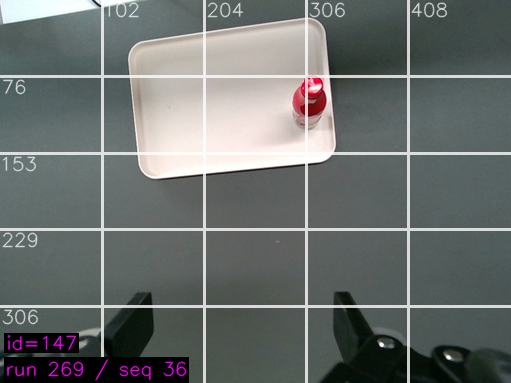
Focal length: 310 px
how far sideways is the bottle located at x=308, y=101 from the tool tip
3.0 inches to the right
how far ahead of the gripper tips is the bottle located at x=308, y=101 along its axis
11.7 inches
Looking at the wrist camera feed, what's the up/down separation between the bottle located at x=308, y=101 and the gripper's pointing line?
5.6 inches up
